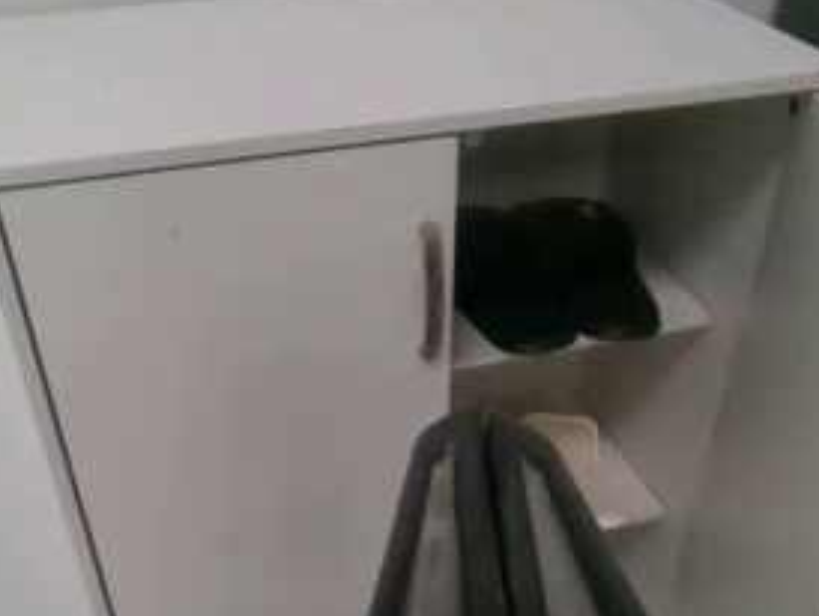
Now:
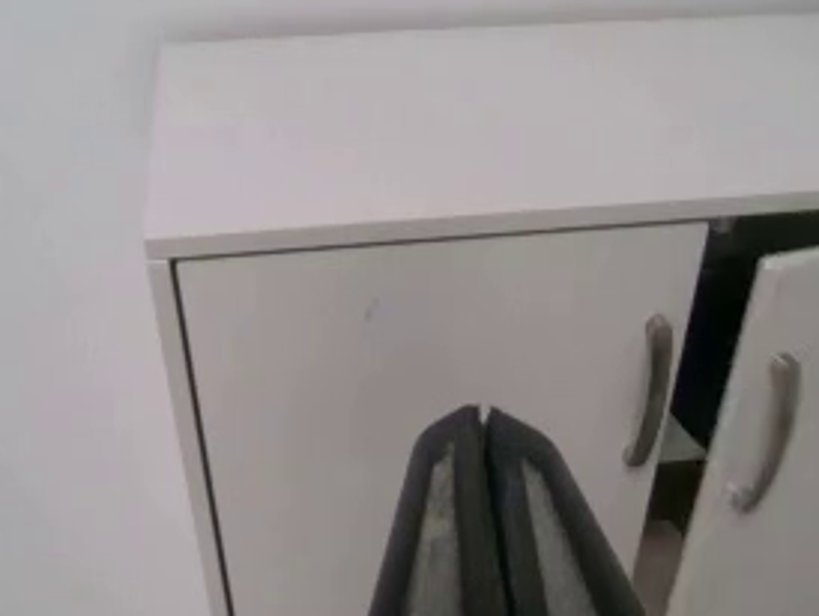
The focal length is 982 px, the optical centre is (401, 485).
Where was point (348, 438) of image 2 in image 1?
[172, 347]
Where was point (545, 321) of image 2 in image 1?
[332, 230]
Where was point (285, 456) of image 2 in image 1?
[118, 367]
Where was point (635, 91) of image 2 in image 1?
[402, 38]
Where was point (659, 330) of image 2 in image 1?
[430, 235]
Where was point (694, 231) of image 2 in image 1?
[447, 144]
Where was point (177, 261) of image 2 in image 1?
out of view
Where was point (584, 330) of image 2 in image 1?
[367, 237]
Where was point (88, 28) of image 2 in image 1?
out of view
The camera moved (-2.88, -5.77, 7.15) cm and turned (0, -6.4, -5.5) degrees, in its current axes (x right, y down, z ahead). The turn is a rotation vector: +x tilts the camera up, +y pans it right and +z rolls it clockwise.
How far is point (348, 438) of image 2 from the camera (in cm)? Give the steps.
Match in image 1: (172, 347)
Lens distortion: small
With the camera's turn undone = (172, 347) rotated by (0, 6.4, 5.5) degrees = (299, 334)
Parallax in y = 334 - 438 = -104 px
Pixels from centre = 334 - 485 = -151 px
Depth = (focal length × move down - pixels from centre × move ahead) / parallax = (982 × (-5.77) - (-151) × 7.15) / (-104) = (-5666.14 - (-1079.65)) / (-104) = -4586.49 / (-104) = 44.1 cm
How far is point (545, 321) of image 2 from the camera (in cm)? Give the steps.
Match in image 1: (332, 230)
Lens distortion: small
With the camera's turn undone = (332, 230) rotated by (0, 6.4, 5.5) degrees = (466, 230)
Parallax in y = 230 - 321 = -91 px
Pixels from centre = 230 - 485 = -255 px
Depth = (focal length × move down - pixels from centre × move ahead) / parallax = (982 × (-5.77) - (-255) × 7.15) / (-91) = (-5666.14 - (-1823.25)) / (-91) = -3842.89 / (-91) = 42.2 cm
